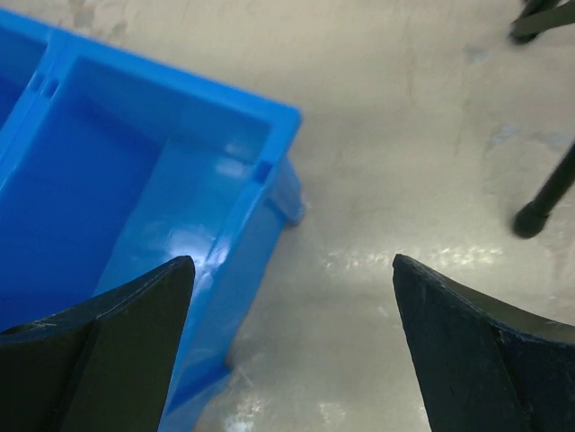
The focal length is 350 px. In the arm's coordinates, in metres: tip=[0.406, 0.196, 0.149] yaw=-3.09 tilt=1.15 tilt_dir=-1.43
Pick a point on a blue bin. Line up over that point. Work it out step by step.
Blue bin: at (138, 162)
Spot straight below the gripper: (326, 286)
Error right in the image ≈ -0.146 m
Error up in the image ≈ 0.099 m
Image right, in the arm's axes = (cos(yaw), sin(yaw)) = (cos(-3.09), sin(-3.09)) = (-0.999, -0.052)
Image up, in the arm's axes = (-sin(yaw), cos(yaw)) = (0.052, -0.999)
Move = error right × image right + error up × image up = -0.146 × (-0.999, -0.052) + 0.099 × (0.052, -0.999) = (0.151, -0.091) m
Target = tip + move = (0.406, 0.196) + (0.151, -0.091) = (0.557, 0.105) m
Distance to move = √(0.151² + (-0.091)²) = 0.176 m
Lined up before moving (within 0.02 m)? 0.176 ≥ 0.02, so no
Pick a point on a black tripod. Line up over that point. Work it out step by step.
Black tripod: at (542, 15)
Spot straight below the gripper: (326, 286)
Error right in the image ≈ 0.147 m
Error up in the image ≈ 0.161 m
Image right, in the arm's axes = (cos(yaw), sin(yaw)) = (cos(-3.09), sin(-3.09)) = (-0.999, -0.052)
Image up, in the arm's axes = (-sin(yaw), cos(yaw)) = (0.052, -0.999)
Move = error right × image right + error up × image up = 0.147 × (-0.999, -0.052) + 0.161 × (0.052, -0.999) = (-0.138, -0.168) m
Target = tip + move = (0.406, 0.196) + (-0.138, -0.168) = (0.268, 0.028) m
Distance to move = √((-0.138)² + (-0.168)²) = 0.217 m
Lined up before moving (within 0.02 m)? 0.217 ≥ 0.02, so no
